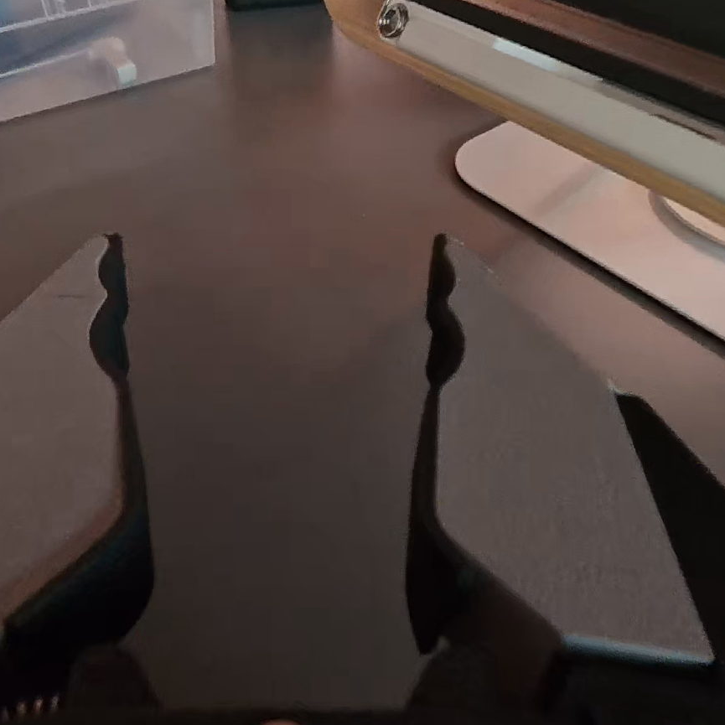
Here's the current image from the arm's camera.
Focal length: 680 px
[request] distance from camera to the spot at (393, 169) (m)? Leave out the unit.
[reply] 0.324
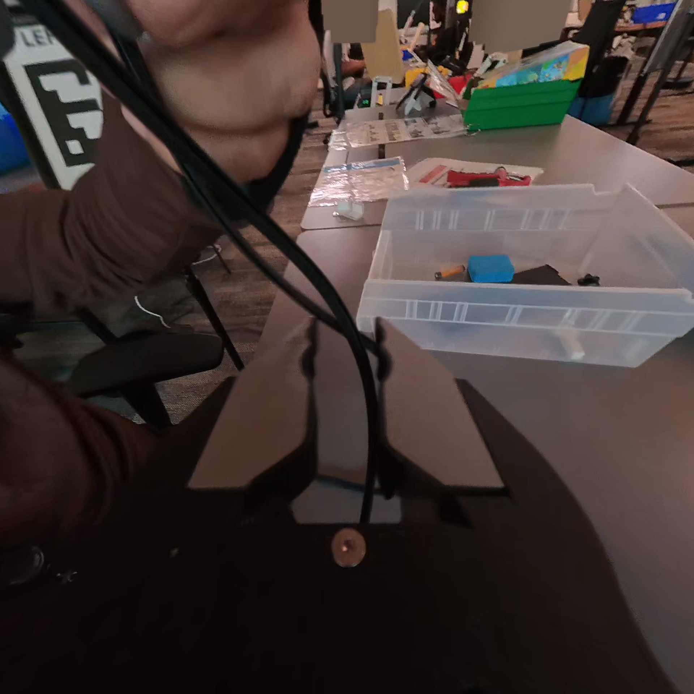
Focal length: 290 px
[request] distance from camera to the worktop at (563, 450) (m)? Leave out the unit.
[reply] 0.247
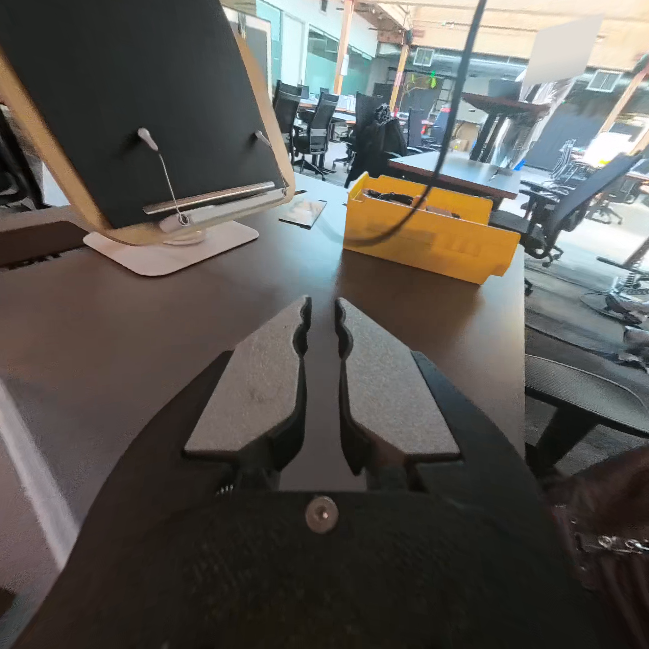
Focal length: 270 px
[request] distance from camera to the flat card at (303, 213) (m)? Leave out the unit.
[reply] 0.636
